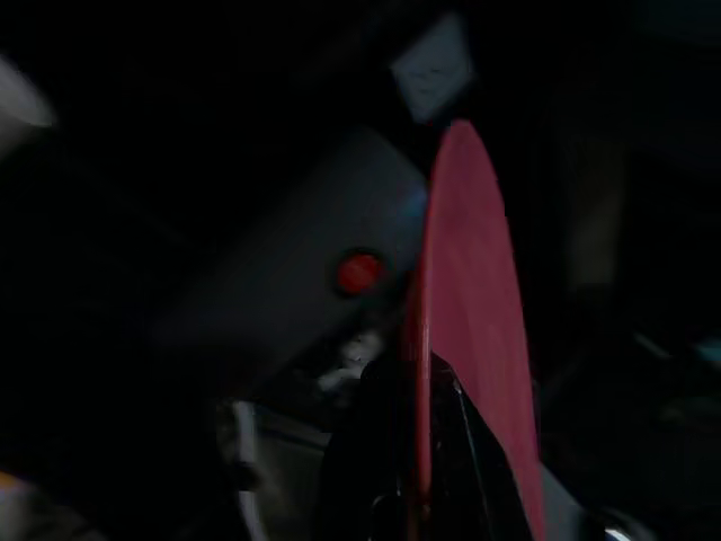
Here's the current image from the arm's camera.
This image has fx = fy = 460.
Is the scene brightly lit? No, it is very dark.
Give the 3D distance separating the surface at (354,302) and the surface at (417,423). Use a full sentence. Going straight from the surface at (354,302) to the surface at (417,423) covers 0.299 meters.
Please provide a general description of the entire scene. The photo is very dark, and a thin, pink, plate-like object with a curved edge is seen at a steep angle in a black gripper. Behind it are a grey surface bearing a round red object and a pale, four-sided patch near the top. The remaining surroundings are blurred and largely lost in shadow.
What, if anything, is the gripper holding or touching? A pink, plate-like object
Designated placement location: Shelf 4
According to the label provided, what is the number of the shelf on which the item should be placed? 4
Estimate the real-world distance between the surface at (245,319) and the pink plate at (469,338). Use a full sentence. In the real scene, the surface at (245,319) and the pink plate at (469,338) are separated by 0.216 meters, point to point.
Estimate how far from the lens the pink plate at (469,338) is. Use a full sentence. Looking through the camera, the pink plate at (469,338) is about 0.185 meters away.
